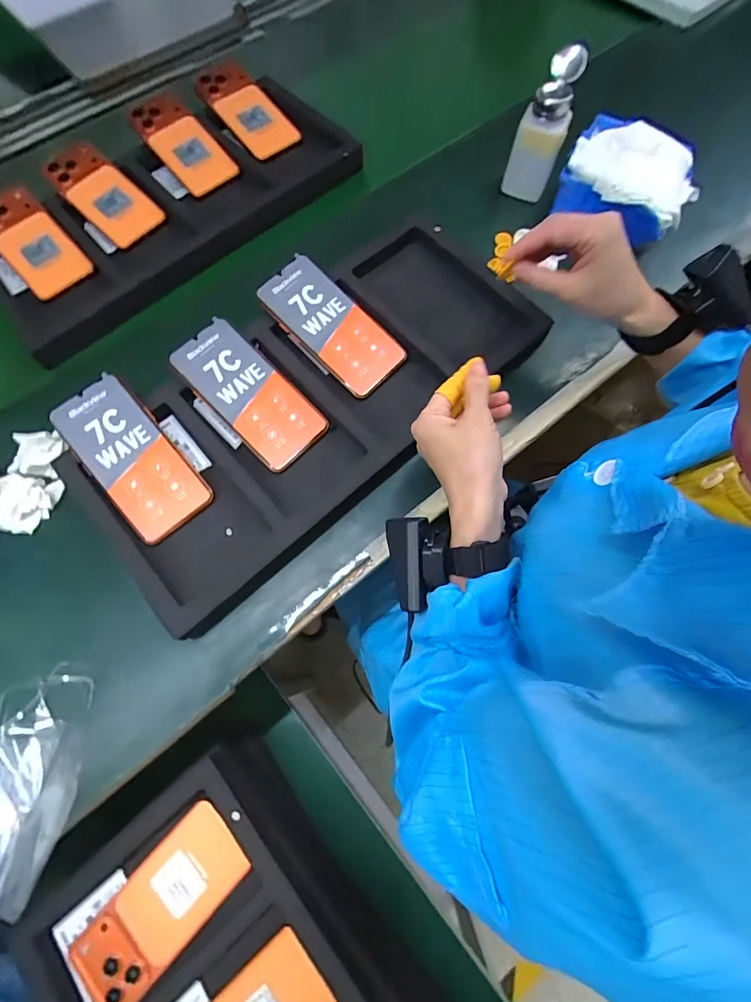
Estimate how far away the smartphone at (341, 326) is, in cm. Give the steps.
Edges: (274, 276), (384, 380)
Real size parallel to the image plane ≈ 16.3 cm
Size in the image = √((384 − 274)² + (380 − 276)²) = 151 px
Focal length ≈ 430 px
Distance from the camera = focal length × real size / size in the image = 430 × 16.3 / 151 = 46.4 cm
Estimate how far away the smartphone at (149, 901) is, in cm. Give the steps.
Edges: (229, 827), (88, 995)
Real size parallel to the image plane ≈ 20.4 cm
Size in the image = √((229 − 88)² + (995 − 827)²) = 219 px
Distance from the camera = focal length × real size / size in the image = 430 × 20.4 / 219 = 40.1 cm
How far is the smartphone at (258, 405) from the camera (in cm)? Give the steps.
Edges: (194, 338), (304, 452)
Real size parallel to the image plane ≈ 16.1 cm
Size in the image = √((304 − 194)² + (452 − 338)²) = 158 px
Distance from the camera = focal length × real size / size in the image = 430 × 16.1 / 158 = 43.8 cm
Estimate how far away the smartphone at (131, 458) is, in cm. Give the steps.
Edges: (77, 395), (182, 525)
Real size parallel to the image plane ≈ 16.2 cm
Size in the image = √((182 − 77)² + (525 − 395)²) = 167 px
Distance from the camera = focal length × real size / size in the image = 430 × 16.2 / 167 = 41.7 cm
